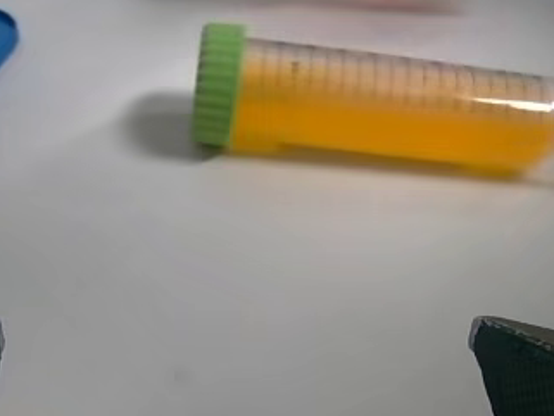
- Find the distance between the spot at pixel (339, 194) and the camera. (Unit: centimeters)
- 19.8 cm
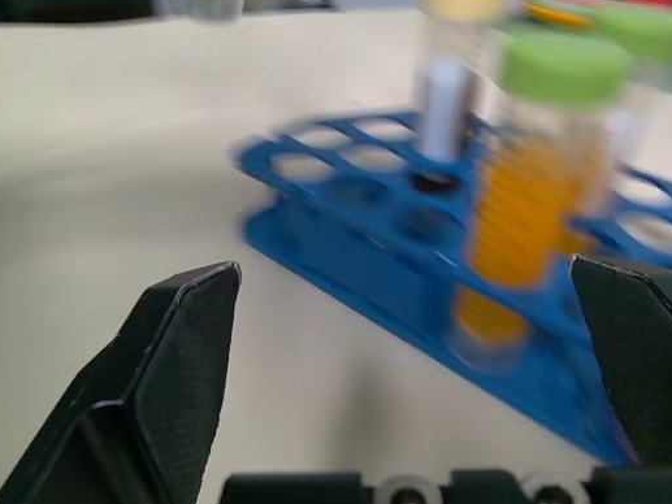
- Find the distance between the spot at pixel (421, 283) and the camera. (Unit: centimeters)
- 19.0 cm
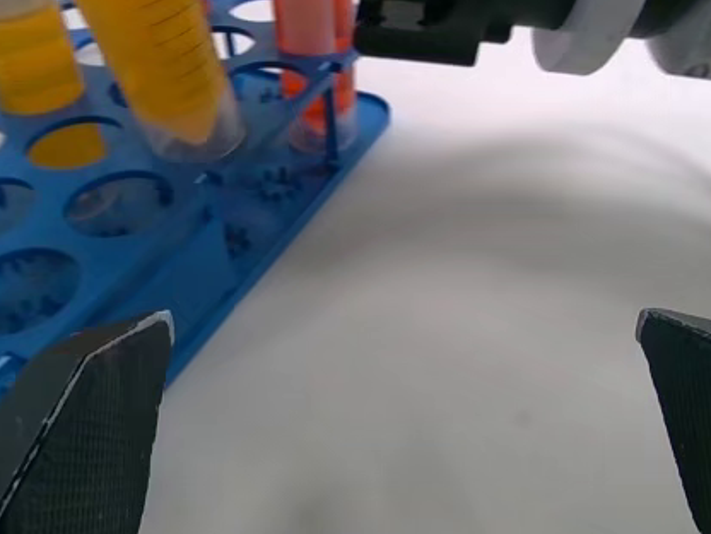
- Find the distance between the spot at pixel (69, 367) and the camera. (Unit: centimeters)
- 7.3 cm
